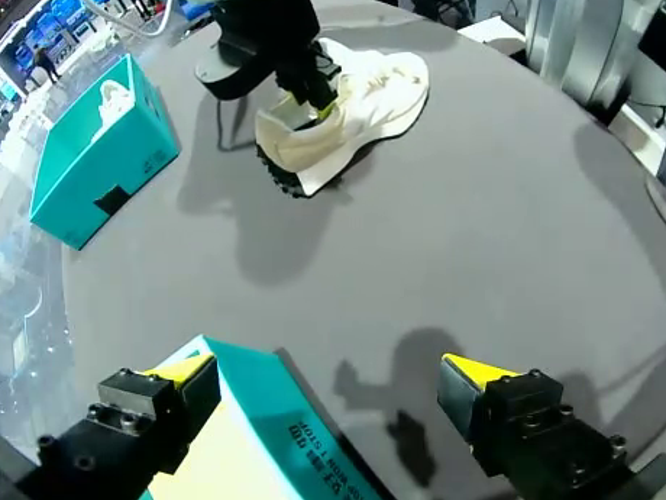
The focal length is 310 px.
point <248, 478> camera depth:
0.22 metres
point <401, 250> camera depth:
0.34 metres
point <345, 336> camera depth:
0.31 metres
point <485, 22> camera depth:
0.83 metres
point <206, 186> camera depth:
0.44 metres
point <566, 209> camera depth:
0.31 metres
